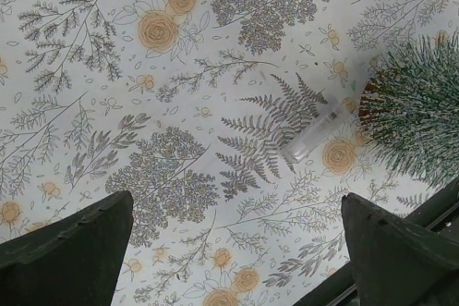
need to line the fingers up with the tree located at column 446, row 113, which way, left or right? Right.
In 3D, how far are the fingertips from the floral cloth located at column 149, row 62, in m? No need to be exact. 0.26 metres.
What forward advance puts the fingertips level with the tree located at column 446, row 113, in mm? 107 millimetres.
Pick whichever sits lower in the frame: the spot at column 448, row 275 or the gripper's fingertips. The spot at column 448, row 275.
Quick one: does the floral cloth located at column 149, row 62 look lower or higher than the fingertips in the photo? Higher.
